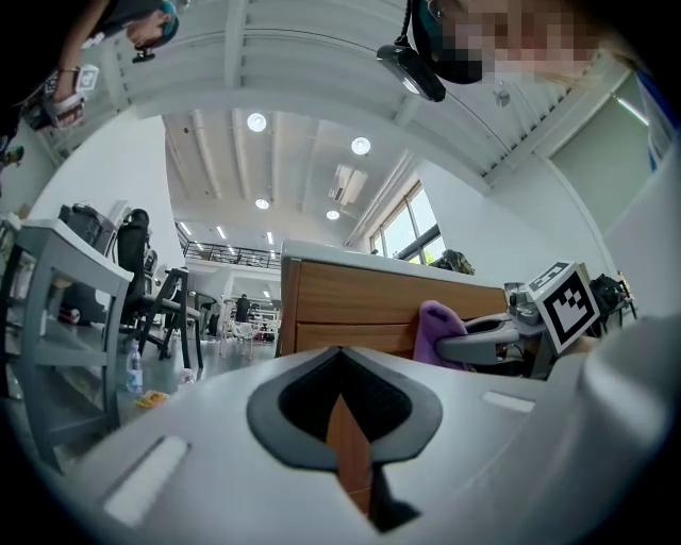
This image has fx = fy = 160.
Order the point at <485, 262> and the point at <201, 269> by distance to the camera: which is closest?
the point at <485, 262>
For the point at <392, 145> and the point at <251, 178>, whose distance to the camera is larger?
the point at <251, 178>
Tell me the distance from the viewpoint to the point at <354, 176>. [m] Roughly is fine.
5.0 metres
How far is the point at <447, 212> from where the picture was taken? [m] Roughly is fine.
3.0 metres
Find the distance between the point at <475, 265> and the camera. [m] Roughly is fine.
2.4 metres
